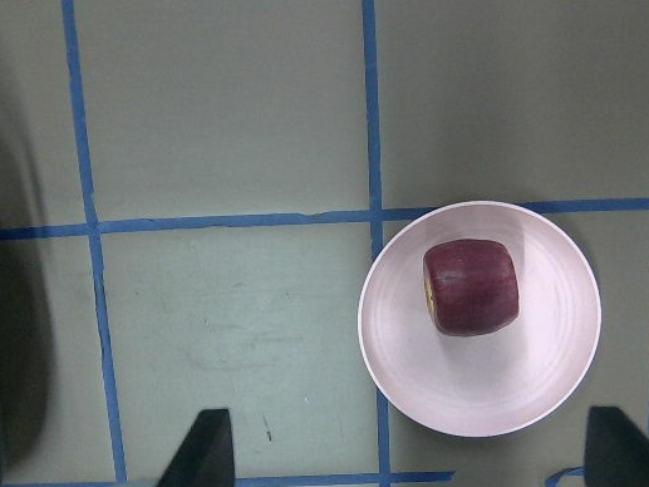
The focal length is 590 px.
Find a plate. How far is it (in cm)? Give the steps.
Location: (480, 383)
Opposite edges: (358, 319), (600, 319)
Apparent span = 600 - 358 = 242 px
Physical span: about 19.3 cm
Distance from the camera = focal length * physical span / apparent span = 590 * 19.3 / 242 = 47.1 cm
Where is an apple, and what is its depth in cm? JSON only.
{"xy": [472, 286], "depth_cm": 40.4}
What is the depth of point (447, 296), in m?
0.411
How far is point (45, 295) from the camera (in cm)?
49.5
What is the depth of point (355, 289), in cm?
49.0
